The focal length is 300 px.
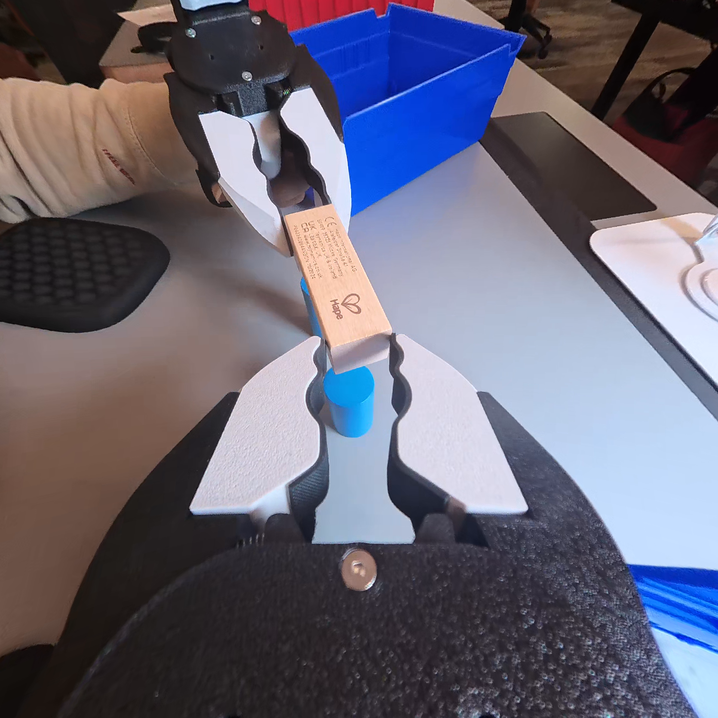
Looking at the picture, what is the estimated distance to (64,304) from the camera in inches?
10.20

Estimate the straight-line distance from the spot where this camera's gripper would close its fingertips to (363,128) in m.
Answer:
0.226

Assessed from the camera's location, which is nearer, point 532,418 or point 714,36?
point 532,418

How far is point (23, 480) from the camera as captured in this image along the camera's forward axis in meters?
0.206

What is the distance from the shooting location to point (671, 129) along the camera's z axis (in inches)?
55.91

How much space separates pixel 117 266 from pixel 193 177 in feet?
0.379

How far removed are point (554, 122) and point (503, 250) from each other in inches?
12.26

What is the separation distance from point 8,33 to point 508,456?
5141 mm

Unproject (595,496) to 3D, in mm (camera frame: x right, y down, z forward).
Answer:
(153, 89, 195)

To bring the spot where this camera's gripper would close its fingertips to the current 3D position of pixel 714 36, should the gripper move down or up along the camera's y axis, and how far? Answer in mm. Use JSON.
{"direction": "up", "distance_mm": 1192}

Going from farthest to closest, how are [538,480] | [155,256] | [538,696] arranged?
[155,256] > [538,480] > [538,696]

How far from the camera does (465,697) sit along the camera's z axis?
0.038 meters

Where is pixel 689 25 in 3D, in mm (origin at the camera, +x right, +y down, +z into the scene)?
(1310, -1322, 1196)

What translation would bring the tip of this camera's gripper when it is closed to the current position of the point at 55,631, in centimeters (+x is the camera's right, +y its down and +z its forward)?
(-16.6, 15.7, 2.1)

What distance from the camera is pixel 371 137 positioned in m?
0.277

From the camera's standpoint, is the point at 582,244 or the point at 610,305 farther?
the point at 582,244

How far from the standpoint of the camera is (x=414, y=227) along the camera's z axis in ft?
1.097

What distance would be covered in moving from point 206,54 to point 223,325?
179mm

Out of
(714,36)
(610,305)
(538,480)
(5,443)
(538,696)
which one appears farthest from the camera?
(714,36)

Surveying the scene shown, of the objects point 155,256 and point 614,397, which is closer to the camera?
point 614,397

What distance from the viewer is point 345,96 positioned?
44.6cm

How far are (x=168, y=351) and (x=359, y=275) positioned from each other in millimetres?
199

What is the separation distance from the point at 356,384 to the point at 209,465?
0.107 m

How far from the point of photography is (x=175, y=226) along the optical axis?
0.342 meters

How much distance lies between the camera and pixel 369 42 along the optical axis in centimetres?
42.1

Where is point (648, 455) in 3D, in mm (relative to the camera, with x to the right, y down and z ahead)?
(199, 67, 207)

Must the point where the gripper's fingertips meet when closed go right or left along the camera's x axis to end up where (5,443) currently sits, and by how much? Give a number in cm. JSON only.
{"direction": "left", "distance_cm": 25.6}
